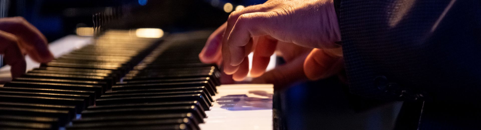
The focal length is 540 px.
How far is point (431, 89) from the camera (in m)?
0.40
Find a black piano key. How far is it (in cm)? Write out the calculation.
Location: (137, 117)
Opposite edges: (72, 121), (203, 119)
Span in pixels = √((203 − 72)² + (121 − 119)²) = 131 px
Real span ≈ 9.0 cm
Depth = focal length × real span ÷ span in pixels = 540 × 9.0 ÷ 131 = 37.1 cm
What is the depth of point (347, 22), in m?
0.41
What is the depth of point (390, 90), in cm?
40.9
